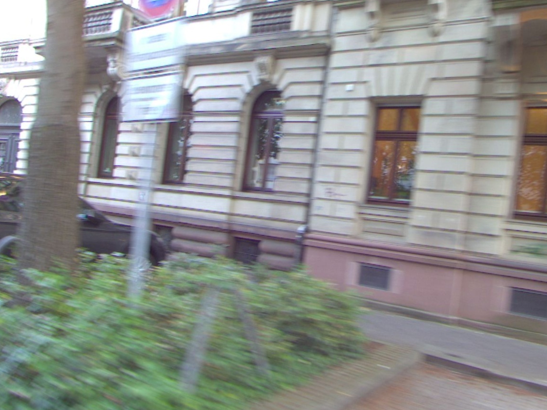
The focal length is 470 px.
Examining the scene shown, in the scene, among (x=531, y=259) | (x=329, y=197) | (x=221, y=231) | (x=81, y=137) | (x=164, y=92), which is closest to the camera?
(x=164, y=92)

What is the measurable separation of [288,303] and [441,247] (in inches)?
147

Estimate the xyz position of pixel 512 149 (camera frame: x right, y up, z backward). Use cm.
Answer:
(386, 86, -735)

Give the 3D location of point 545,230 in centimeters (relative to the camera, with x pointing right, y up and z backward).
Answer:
(422, -37, -696)

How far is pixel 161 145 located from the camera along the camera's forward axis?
3250mm

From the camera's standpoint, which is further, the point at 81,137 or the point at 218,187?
the point at 218,187

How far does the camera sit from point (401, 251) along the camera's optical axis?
796 centimetres

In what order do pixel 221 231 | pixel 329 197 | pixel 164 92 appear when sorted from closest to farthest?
1. pixel 164 92
2. pixel 329 197
3. pixel 221 231

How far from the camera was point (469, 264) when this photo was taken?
7442mm

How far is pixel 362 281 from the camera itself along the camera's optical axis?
843 cm

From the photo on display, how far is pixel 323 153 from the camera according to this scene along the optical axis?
916 centimetres

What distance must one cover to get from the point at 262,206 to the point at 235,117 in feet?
6.72

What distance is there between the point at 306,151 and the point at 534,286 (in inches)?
189

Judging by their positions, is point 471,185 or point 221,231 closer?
point 471,185

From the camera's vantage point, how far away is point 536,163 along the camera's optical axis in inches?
481

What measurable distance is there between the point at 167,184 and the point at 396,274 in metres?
6.52

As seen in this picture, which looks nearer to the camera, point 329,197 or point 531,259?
point 531,259

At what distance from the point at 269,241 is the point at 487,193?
4.32 metres

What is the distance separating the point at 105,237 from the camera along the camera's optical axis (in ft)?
24.3

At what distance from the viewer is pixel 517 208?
7.46m

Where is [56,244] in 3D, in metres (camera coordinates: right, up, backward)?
(-1.87, -0.34, -4.24)

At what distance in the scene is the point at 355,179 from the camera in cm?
866

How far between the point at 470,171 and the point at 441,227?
1.00m
